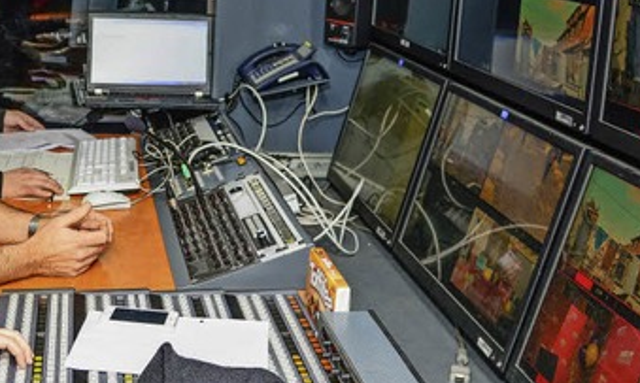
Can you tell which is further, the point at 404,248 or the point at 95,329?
the point at 404,248

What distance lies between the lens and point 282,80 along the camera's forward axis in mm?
3463

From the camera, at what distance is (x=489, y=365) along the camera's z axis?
194cm

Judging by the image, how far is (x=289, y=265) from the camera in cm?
210

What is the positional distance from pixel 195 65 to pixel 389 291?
140 cm

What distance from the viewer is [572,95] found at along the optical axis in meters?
1.94

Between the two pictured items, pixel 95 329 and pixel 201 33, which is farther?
pixel 201 33

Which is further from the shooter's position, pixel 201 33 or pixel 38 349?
pixel 201 33

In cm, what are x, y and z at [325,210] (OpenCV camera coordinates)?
(1, 5, 283)

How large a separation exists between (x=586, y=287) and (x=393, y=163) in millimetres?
1001

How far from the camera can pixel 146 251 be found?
93.2 inches

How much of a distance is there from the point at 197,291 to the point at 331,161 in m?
1.19

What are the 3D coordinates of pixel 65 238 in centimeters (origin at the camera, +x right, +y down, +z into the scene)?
(-53, 10, 219)

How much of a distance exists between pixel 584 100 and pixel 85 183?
4.77 feet

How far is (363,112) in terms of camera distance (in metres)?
3.02

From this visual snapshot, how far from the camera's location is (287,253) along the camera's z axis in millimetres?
2098

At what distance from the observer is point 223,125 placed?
3214mm

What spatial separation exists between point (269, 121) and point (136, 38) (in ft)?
1.80

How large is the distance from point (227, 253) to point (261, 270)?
0.13 m

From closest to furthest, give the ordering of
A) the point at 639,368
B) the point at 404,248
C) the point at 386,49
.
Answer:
the point at 639,368 < the point at 404,248 < the point at 386,49

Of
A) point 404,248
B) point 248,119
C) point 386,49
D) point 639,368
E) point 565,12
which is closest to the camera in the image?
point 639,368

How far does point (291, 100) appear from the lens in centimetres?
363

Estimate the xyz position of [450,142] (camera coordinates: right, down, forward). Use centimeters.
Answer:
(29, -11, 239)
